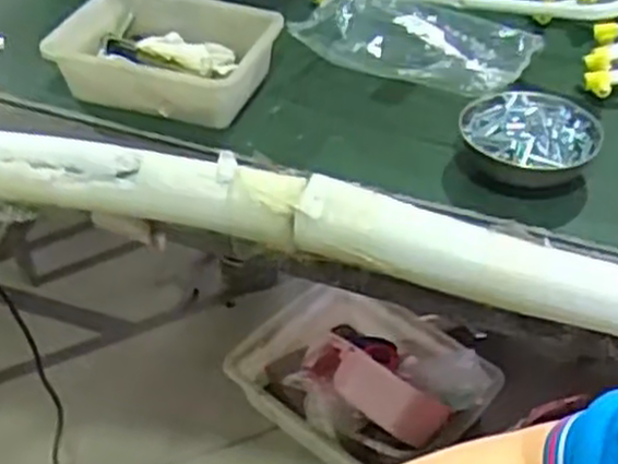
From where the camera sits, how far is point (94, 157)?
914mm

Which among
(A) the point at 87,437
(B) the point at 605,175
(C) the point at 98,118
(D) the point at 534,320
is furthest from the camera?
(A) the point at 87,437

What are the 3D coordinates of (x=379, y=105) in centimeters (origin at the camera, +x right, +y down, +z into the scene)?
(8.7, -15.2, 102.7)

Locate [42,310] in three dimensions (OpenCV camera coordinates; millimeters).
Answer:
(-613, 185, 1995)

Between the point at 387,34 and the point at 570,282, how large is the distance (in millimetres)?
410

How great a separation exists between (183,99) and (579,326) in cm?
50.2

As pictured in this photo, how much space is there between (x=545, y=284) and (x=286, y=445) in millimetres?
1085

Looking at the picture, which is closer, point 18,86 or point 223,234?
point 223,234

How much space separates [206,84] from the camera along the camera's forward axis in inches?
37.82

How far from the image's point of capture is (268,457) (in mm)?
1681

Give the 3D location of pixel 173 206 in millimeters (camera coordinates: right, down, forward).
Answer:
(-140, -25, 896)

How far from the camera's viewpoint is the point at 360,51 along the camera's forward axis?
3.433 ft

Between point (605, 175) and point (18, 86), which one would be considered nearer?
point (605, 175)

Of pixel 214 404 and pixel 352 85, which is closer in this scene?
pixel 352 85

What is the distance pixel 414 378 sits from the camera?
1674 mm

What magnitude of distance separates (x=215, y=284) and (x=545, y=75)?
1137mm

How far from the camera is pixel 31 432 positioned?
1.763m

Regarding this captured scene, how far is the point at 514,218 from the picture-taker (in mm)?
847

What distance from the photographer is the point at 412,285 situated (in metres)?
0.845

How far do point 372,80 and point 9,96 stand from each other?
1.394ft

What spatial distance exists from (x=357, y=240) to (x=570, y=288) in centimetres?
21.5

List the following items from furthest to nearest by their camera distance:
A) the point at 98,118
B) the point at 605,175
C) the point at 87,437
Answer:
the point at 87,437 > the point at 98,118 > the point at 605,175

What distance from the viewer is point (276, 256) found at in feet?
3.039
